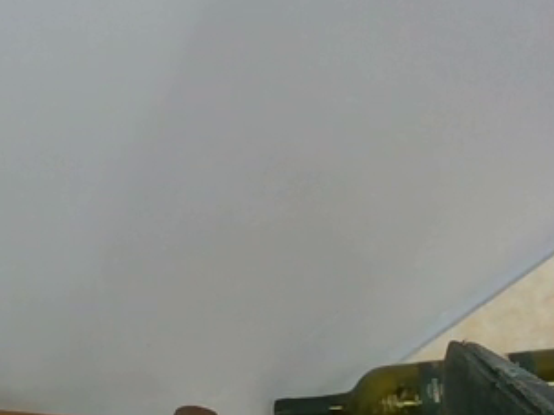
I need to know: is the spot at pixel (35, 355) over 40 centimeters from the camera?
yes
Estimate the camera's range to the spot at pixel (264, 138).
67.1 centimeters
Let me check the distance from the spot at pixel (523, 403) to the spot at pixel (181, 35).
52.1 centimeters
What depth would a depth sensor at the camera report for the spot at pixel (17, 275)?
59.1 centimeters
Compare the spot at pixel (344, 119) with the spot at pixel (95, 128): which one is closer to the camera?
the spot at pixel (95, 128)
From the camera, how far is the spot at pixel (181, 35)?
59.9 centimeters
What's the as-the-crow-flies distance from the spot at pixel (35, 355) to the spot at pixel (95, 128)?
19.2 centimeters
